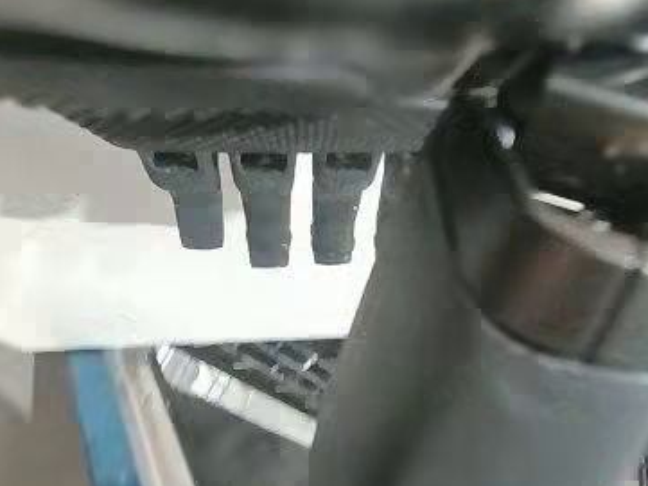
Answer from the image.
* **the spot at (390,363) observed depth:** 0.058 m.
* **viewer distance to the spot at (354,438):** 0.063 m.
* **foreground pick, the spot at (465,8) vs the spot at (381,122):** The spot at (465,8).
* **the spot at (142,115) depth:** 0.071 m.
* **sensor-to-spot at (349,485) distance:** 0.063 m.
